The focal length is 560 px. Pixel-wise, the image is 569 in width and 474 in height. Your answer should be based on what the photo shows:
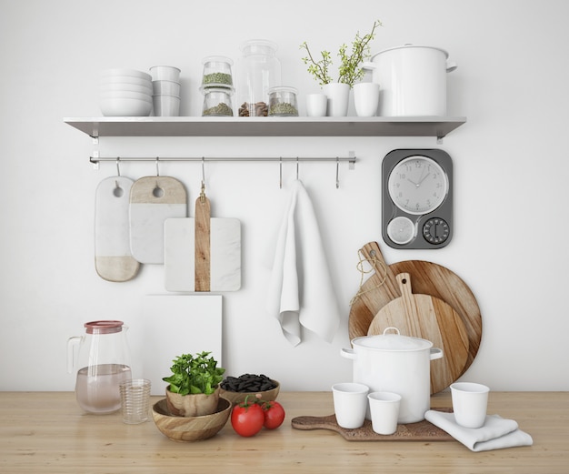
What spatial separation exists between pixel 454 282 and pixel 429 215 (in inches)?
8.5

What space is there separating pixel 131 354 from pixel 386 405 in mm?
797

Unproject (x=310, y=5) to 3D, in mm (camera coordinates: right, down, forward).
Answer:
(79, -701, 1688)

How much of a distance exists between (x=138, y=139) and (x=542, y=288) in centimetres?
132

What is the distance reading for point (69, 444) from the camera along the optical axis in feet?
4.15

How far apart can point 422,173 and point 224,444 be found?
3.13 ft

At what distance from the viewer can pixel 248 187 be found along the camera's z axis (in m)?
1.69

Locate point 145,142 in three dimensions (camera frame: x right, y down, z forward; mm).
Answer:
(-423, -288, 1695)

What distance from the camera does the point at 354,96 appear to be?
5.28 ft

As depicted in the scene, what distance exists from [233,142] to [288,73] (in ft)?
0.88

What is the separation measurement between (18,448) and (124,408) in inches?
9.8

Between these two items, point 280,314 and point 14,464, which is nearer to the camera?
point 14,464

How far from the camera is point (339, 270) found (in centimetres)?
170

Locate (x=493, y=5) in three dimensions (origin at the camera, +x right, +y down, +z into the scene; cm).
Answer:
(63, -70, 169)

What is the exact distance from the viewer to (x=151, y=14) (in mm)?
1690

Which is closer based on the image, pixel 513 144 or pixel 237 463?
pixel 237 463

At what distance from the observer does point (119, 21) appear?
5.54 ft

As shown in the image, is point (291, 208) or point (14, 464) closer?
point (14, 464)

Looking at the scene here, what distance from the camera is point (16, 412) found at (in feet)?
4.87

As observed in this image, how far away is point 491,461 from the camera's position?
3.84ft

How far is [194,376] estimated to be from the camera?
4.29 feet
